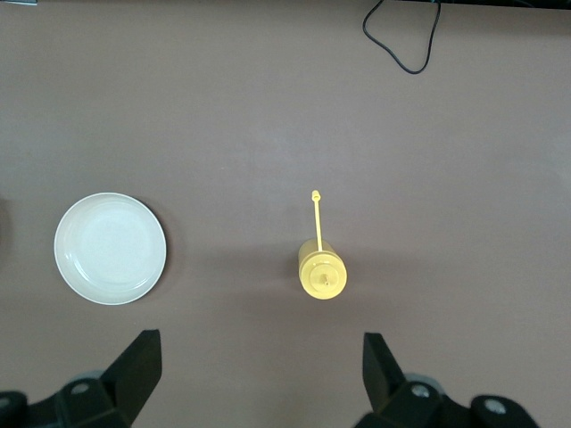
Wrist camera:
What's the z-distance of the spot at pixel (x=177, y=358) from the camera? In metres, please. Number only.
0.632
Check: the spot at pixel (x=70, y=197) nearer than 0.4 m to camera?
No
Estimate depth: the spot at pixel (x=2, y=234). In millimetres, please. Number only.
625
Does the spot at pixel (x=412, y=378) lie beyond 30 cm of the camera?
Yes
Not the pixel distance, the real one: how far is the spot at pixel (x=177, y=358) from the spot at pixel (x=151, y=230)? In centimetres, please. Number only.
24.2
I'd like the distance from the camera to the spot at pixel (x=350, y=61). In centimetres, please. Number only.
60.1
